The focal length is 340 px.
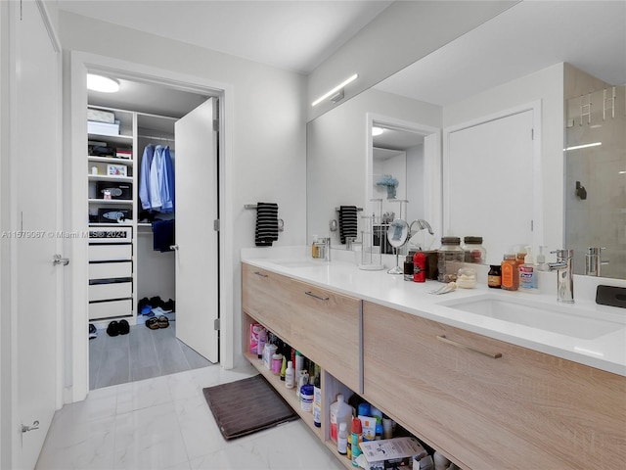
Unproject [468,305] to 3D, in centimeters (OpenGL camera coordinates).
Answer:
(55, -25, -120)

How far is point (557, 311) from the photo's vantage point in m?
1.07

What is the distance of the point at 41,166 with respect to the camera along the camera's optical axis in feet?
5.21

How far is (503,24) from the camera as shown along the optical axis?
4.52 feet

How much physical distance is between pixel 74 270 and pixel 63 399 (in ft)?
2.51

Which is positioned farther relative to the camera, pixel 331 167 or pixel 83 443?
pixel 331 167

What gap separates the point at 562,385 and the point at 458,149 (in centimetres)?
114

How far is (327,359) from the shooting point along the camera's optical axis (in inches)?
57.9

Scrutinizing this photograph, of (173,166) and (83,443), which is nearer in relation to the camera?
(83,443)

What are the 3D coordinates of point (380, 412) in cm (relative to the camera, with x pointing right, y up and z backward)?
(28, -75, -143)

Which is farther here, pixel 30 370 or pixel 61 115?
pixel 61 115

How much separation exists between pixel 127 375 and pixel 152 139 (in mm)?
2897

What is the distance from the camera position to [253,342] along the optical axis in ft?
7.94

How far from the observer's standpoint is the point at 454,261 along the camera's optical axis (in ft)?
5.17

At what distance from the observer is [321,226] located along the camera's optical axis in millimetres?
2621

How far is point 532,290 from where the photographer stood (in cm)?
127

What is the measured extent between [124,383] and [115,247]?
171cm

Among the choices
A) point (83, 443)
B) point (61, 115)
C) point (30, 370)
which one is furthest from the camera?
point (61, 115)

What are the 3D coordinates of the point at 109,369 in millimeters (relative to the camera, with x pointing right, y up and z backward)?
(-1499, -988, -2480)

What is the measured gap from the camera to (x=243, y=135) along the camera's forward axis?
253cm

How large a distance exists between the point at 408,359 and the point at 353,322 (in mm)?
281

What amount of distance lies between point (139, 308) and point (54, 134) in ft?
8.54

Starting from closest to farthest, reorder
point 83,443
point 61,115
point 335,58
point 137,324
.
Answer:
point 83,443 → point 61,115 → point 335,58 → point 137,324
